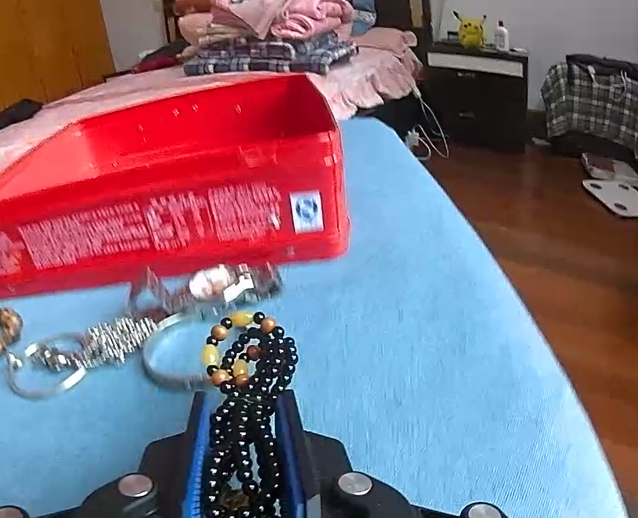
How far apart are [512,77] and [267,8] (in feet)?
3.665

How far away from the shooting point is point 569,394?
0.144 metres

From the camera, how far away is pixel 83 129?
0.384 m

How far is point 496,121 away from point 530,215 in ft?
2.225

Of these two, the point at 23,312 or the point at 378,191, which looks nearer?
the point at 23,312

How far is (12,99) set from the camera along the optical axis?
254.1cm

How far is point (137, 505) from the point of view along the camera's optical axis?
0.212ft

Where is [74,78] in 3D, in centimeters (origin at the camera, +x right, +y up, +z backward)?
(-200.3, 161.2, -299.4)

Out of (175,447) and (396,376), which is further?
(396,376)

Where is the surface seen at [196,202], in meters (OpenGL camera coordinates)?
(-0.061, 0.029, -0.209)

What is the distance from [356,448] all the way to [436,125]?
2.010 meters

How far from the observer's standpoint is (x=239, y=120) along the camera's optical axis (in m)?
0.405

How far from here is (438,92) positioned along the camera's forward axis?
1877 mm

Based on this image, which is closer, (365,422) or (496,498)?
(496,498)

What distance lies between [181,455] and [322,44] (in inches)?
58.54

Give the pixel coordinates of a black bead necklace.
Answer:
(250, 433)

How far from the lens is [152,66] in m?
2.256

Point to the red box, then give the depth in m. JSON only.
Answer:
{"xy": [159, 182], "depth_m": 0.201}

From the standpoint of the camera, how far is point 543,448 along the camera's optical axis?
12.6 centimetres
